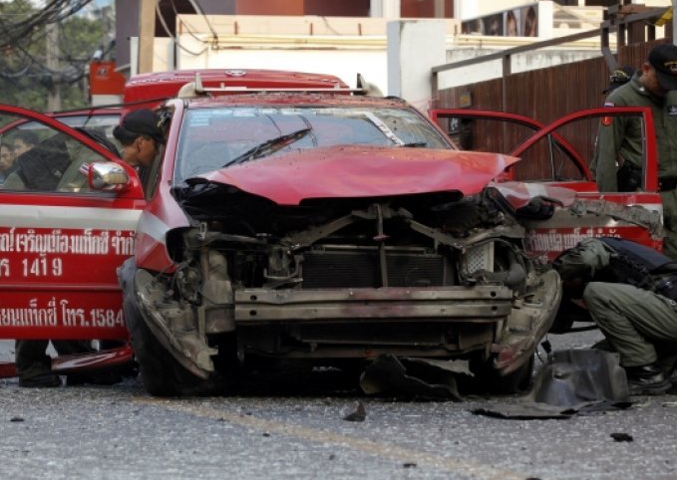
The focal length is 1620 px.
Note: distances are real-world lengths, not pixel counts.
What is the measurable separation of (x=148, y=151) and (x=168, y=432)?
9.99 feet

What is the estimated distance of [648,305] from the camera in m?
8.28

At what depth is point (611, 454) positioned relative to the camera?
6.16 meters

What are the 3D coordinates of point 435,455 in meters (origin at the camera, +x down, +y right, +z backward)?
(0.81, 0.36, -6.12)

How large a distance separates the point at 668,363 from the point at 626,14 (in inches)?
312

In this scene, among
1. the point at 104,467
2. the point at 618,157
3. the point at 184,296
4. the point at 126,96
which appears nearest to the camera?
the point at 104,467

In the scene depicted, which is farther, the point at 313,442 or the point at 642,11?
the point at 642,11

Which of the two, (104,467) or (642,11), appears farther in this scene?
(642,11)

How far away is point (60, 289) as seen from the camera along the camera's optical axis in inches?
350

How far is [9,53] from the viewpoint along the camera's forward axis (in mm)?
51393

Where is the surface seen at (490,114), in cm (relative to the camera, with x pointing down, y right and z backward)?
(-73, 88, -945)

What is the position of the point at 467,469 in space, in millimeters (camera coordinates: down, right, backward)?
(817, 457, -5770)

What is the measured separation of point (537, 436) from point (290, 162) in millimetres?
2031

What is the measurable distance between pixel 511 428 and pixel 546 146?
32.3 ft

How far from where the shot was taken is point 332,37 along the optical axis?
27963mm

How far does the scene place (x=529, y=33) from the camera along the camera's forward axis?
1069 inches

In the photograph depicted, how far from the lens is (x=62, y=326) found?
8.92 m

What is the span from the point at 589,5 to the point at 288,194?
2763 centimetres

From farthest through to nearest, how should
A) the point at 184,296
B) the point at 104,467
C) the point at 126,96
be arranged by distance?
1. the point at 126,96
2. the point at 184,296
3. the point at 104,467

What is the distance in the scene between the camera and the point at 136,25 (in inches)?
1552

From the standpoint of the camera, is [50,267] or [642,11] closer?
[50,267]

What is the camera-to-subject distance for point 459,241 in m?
7.95

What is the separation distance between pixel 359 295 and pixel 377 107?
212 centimetres
